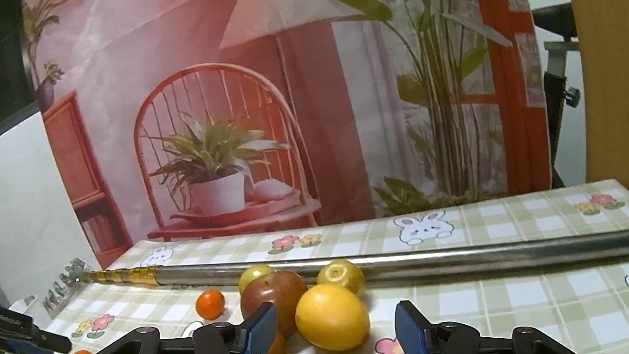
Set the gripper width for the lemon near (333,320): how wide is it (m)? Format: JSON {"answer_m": 0.062}
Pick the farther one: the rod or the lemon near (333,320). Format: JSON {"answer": "rod"}
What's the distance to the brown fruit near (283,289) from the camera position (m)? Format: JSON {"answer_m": 0.301}
